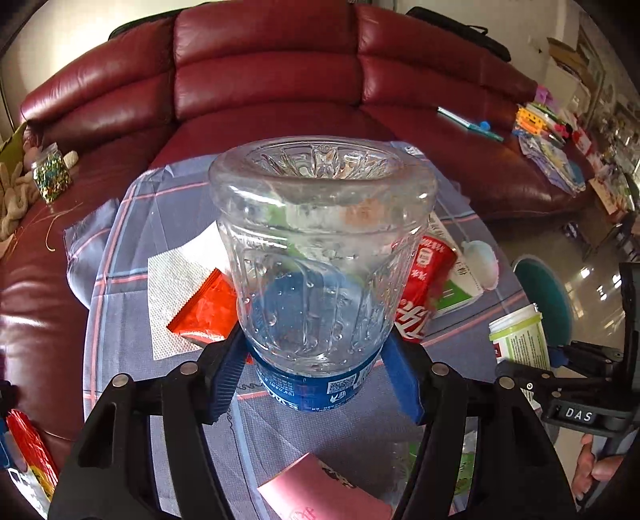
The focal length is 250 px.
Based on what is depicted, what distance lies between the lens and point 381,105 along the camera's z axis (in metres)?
0.824

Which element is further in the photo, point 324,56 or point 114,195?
point 324,56

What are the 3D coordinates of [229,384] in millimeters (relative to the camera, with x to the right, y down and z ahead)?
(-31, 47, 80)

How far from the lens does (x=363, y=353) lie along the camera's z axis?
0.085m

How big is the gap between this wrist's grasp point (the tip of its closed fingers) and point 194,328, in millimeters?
131

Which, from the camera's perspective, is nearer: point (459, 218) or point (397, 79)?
point (459, 218)

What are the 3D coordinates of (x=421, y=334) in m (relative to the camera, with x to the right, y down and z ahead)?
(0.090, 0.061, 0.182)

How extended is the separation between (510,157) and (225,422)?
1154 millimetres

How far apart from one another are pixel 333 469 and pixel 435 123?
1012 millimetres

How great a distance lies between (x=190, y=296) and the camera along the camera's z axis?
9.44 inches

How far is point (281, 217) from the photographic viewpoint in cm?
5.6

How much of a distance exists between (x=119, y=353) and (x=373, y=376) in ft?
0.886

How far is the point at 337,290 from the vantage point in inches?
2.67

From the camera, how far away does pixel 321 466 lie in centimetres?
12.9

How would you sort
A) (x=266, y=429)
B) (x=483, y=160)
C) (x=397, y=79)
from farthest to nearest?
(x=397, y=79), (x=483, y=160), (x=266, y=429)

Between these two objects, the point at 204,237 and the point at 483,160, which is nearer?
the point at 204,237

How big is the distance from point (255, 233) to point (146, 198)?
392mm

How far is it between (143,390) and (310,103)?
3.016 feet

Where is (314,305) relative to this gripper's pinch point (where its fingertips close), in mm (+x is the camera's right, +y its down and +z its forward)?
(1, -21, -59)

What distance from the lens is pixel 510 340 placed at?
0.140 meters

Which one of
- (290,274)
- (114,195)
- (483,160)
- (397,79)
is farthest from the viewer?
(397,79)

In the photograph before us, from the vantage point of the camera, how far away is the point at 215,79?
647mm

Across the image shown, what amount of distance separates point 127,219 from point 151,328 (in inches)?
8.03

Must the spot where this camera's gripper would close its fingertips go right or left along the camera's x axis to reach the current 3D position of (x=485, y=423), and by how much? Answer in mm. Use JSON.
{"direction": "right", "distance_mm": 58}

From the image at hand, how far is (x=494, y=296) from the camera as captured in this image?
25.9 centimetres

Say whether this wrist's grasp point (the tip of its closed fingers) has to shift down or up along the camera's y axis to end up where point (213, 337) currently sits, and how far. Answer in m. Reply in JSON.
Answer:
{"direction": "down", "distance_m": 0.030}

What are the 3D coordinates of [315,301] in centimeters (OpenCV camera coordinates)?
(0.1, 1.2, 7.0)
